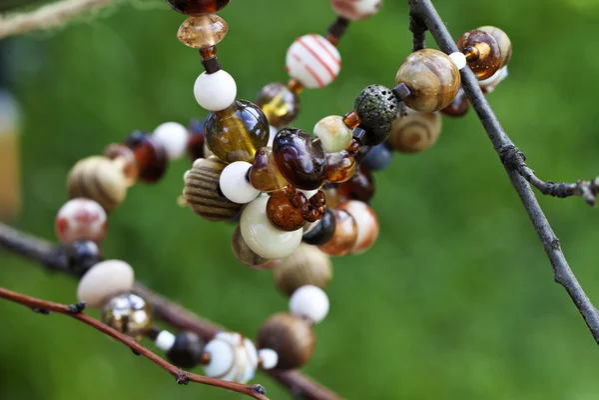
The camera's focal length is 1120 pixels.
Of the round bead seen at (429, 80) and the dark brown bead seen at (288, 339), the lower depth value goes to the round bead.
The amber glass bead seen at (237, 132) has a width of 0.014 m.
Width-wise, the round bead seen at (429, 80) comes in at 0.013 m.
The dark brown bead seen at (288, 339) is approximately 0.015 m in width.
